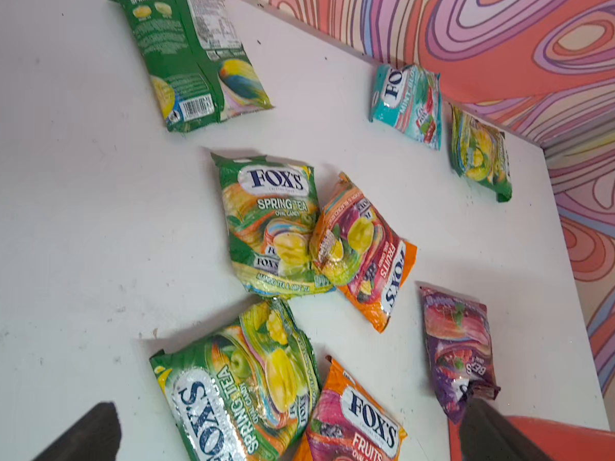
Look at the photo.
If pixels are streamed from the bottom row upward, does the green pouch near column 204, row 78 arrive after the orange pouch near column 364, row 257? Yes.
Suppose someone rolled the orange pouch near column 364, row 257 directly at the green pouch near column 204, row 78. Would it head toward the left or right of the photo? Left.
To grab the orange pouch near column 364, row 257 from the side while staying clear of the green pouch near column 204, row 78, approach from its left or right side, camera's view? Right.
